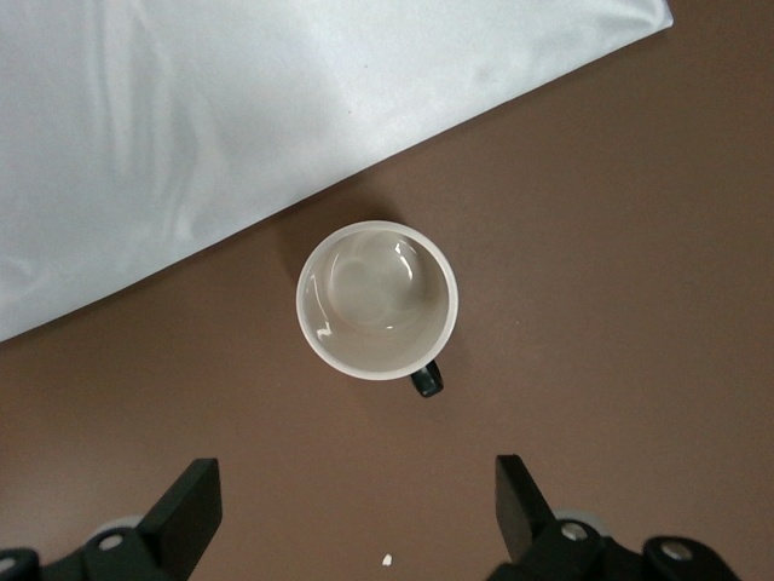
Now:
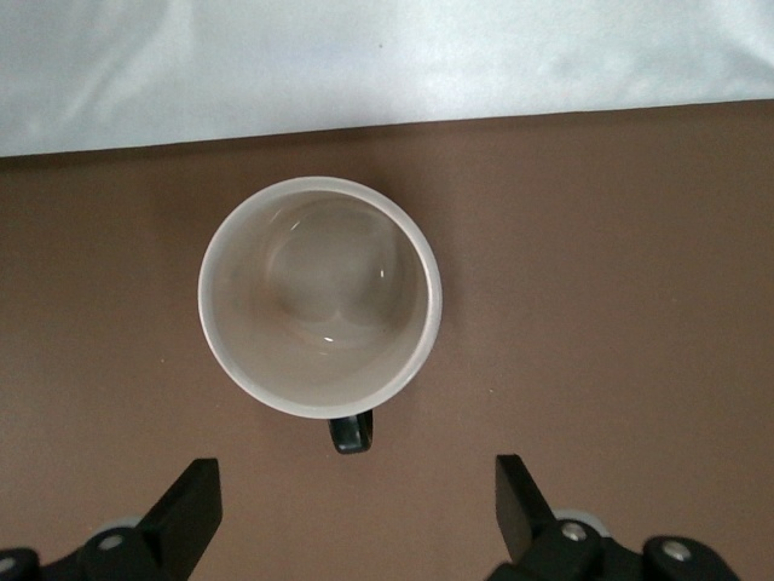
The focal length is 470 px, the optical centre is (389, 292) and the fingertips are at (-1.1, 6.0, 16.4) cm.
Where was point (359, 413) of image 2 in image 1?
[426, 365]
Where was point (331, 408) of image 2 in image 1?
[407, 367]
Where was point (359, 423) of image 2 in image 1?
[430, 371]
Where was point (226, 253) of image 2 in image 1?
[308, 295]
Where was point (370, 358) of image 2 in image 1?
[422, 328]
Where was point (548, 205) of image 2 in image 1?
[508, 174]
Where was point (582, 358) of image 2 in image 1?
[576, 275]
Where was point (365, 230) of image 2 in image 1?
[387, 246]
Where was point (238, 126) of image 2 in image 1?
[274, 205]
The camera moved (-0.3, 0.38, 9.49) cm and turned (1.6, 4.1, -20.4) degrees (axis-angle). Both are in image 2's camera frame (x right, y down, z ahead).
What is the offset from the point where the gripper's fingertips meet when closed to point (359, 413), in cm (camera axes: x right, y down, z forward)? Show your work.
Same point in image 1: (426, 365)
Lens distortion: small
Without the rotation = (426, 365) rotated by (-1.6, -4.1, 20.4) degrees = (363, 381)
Disparity in y = 381 - 413 = -32 px
Pixels from centre = 381 - 292 = 89 px
Depth = (focal length * move down - pixels from centre * move ahead) / disparity = (470 * 0.38 - 89 * 9.49) / (-32) = (178.6 - 844.61) / (-32) = -666.01 / (-32) = 20.8 cm
Right of the camera = (x - centre x) * depth / focal length = (359 - 389) * 20.8 / 470 = -1.3 cm
Down from the camera = (y - centre y) * depth / focal length = (413 - 292) * 20.8 / 470 = 5.4 cm
From the fingertips = (right, down, depth) - fingertips = (-1.3, 5.4, 20.8) - (-1.1, 6.0, 16.4) = (-0.2, -0.6, 4.4) cm
Would the fingertips close on that exact spot? no
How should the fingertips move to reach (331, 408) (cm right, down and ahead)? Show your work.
Same point in image 1: (407, 367)
Lens distortion: small
Without the rotation = (407, 367) rotated by (-1.6, -4.1, 20.4) degrees = (344, 376)
Disparity in y = 376 - 408 = -32 px
Pixels from centre = 376 - 292 = 84 px
Depth = (focal length * move down - pixels from centre * move ahead) / disparity = (470 * 0.38 - 84 * 9.49) / (-32) = (178.6 - 797.16) / (-32) = -618.56 / (-32) = 19.3 cm
Right of the camera = (x - centre x) * depth / focal length = (331 - 389) * 19.3 / 470 = -2.4 cm
Down from the camera = (y - centre y) * depth / focal length = (408 - 292) * 19.3 / 470 = 4.8 cm
From the fingertips = (right, down, depth) - fingertips = (-2.4, 4.8, 19.3) - (-1.1, 6.0, 16.4) = (-1.3, -1.2, 2.9) cm
Would the fingertips close on that exact spot? no
